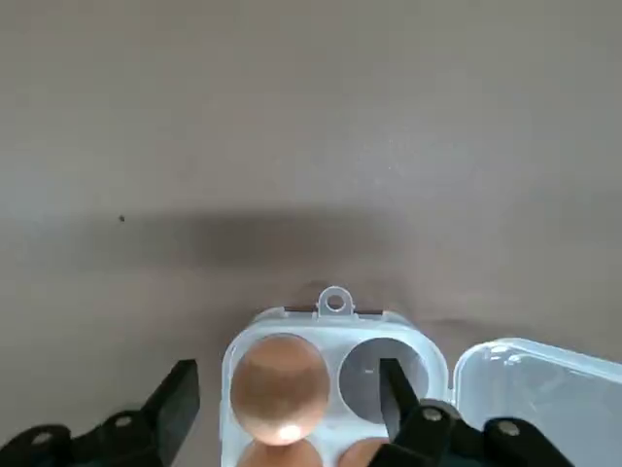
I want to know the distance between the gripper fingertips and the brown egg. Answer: 0.2 inches
